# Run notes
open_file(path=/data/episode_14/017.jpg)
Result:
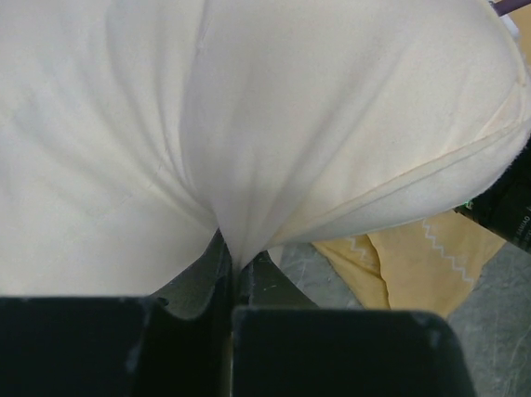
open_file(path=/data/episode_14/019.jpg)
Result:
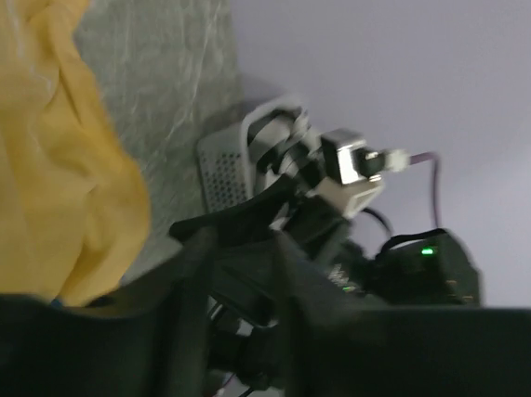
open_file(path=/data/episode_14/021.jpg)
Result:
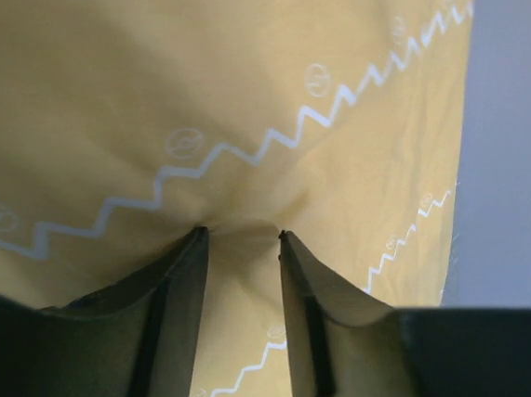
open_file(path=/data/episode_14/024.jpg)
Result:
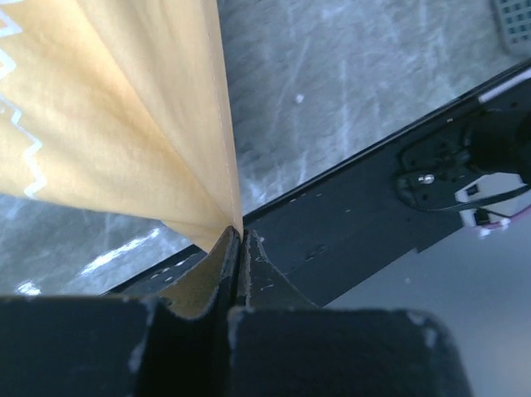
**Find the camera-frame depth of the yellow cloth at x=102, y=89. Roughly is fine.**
10 inches

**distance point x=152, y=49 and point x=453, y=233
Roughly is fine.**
14 inches

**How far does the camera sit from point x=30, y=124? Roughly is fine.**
10 inches

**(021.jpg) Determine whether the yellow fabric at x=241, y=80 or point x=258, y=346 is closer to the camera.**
the yellow fabric at x=241, y=80

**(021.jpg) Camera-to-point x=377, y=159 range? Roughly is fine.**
7 inches

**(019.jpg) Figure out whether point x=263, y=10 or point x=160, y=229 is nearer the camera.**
point x=160, y=229

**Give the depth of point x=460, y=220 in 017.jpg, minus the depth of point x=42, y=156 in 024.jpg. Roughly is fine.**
9 inches

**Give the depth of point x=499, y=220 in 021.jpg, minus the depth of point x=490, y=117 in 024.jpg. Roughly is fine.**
9 inches

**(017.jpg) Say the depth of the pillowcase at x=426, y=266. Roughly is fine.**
18 inches

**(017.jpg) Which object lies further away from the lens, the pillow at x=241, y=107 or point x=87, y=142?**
point x=87, y=142

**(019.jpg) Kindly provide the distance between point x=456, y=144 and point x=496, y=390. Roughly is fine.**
27 inches

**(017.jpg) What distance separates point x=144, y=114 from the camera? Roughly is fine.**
9 inches

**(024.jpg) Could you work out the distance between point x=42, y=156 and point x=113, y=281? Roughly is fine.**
5 inches

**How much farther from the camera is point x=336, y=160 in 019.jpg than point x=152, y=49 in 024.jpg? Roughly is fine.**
2 inches

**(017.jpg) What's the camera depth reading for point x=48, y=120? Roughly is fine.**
9 inches

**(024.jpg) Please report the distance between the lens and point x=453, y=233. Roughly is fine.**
16 inches

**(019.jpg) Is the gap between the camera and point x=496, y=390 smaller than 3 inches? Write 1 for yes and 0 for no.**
1

